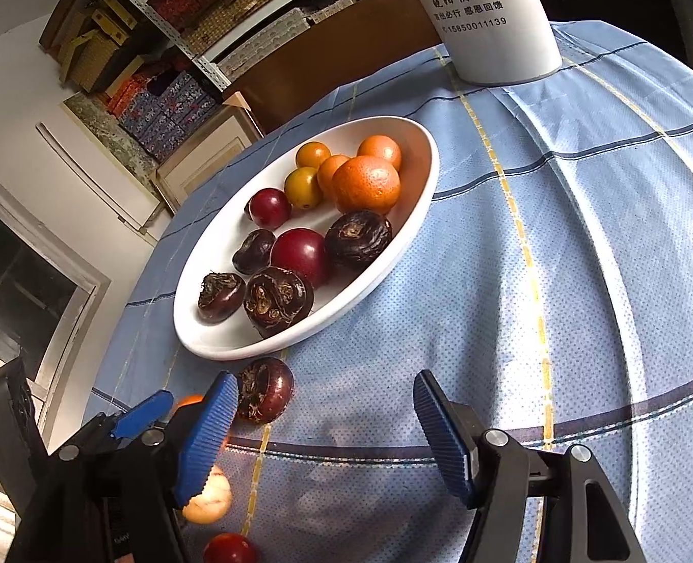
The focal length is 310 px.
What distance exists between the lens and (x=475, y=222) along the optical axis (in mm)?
181

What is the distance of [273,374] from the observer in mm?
166

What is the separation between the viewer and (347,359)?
0.569ft

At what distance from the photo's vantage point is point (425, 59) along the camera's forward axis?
0.405m

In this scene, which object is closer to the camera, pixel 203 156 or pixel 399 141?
pixel 399 141

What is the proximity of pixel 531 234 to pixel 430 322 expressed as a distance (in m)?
0.077

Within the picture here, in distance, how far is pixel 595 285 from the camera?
0.116 metres

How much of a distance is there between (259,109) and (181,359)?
1.123m

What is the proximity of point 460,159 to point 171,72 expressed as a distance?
1.590 meters

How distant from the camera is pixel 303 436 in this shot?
6.17 inches

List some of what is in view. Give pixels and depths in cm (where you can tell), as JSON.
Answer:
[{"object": "dark brown fruit", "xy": [266, 390], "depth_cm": 15.9}, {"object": "white thermos jug", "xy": [488, 14]}, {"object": "white oval plate", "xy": [347, 291], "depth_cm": 15.0}, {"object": "small red fruit", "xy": [229, 555], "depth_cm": 10.3}]

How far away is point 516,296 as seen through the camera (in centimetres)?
13.6

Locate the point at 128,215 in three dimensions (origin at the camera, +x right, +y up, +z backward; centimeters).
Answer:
(-103.8, 33.0, -122.0)

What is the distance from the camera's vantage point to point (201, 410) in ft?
0.280

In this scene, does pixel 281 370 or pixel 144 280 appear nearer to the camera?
pixel 281 370

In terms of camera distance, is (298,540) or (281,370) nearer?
(298,540)

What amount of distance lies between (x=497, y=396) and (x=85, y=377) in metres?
1.358

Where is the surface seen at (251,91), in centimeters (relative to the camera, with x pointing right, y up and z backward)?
(-35.9, 75.0, -103.0)
